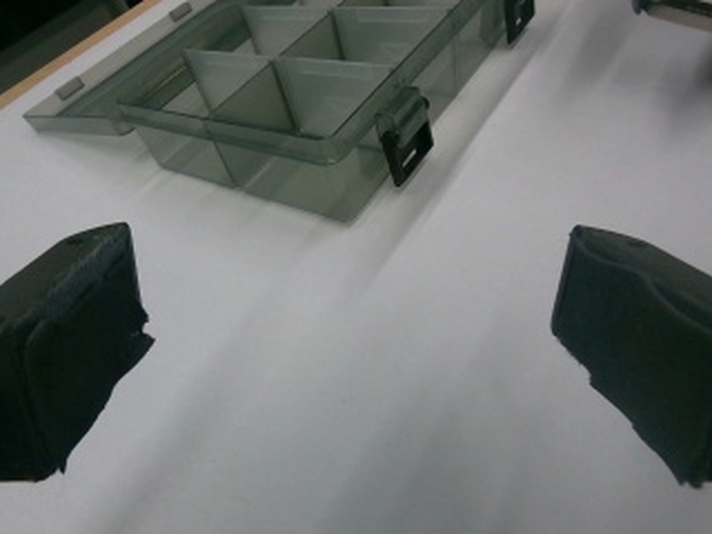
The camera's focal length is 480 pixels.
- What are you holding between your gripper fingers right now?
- I'm not holding anything; my fingers are apart with nothing between them.
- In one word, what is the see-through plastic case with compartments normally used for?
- Storage
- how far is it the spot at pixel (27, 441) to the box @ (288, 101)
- Straight line: 194 millimetres.
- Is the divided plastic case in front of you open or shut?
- Open
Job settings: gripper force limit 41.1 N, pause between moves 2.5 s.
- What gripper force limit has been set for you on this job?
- The gripper force limit is set to 41.1 N.
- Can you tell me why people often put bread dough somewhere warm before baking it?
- Warmth helps the yeast work faster, so the dough rises.
